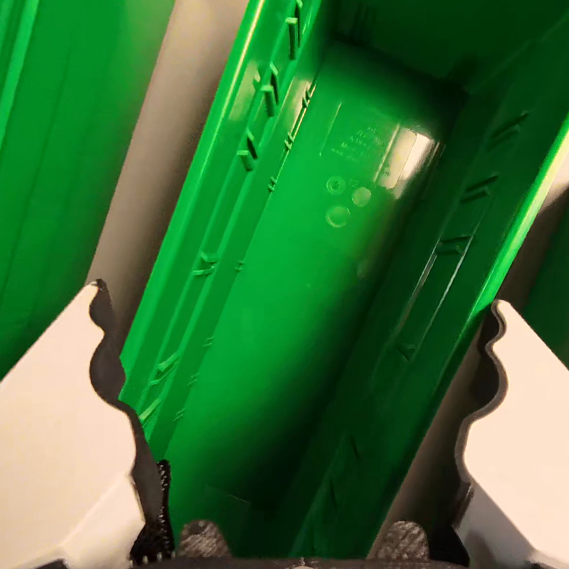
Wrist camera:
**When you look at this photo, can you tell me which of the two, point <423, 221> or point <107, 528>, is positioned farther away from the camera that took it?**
point <423, 221>

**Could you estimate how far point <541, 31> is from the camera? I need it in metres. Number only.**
0.157

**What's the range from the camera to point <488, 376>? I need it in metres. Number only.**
0.094

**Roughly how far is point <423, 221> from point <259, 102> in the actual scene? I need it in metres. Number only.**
0.099

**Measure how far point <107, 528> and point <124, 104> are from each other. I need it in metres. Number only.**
0.185

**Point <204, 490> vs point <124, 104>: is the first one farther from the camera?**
yes

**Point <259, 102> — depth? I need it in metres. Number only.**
0.149

